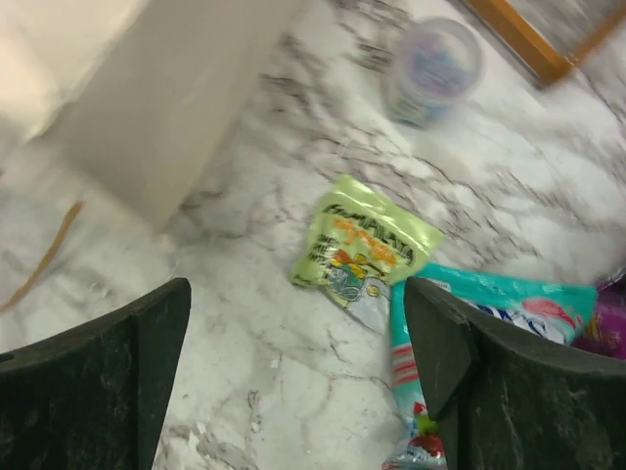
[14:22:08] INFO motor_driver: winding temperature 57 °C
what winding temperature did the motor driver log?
57 °C
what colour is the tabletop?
white with grey marbling
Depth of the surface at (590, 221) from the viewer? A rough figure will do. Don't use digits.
Thirty centimetres.
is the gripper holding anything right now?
no, the jaws are open with nothing gripped between them.
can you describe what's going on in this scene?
a gripper with two dark fingers is over a marble-patterned surface with a few colourful packets on it. there's a small clear tub with bluish contents near the top, a wooden-edged object in the top right corner and a big pale box-like thing on the left. the small packet in the middle lies just ahead of the open fingers.
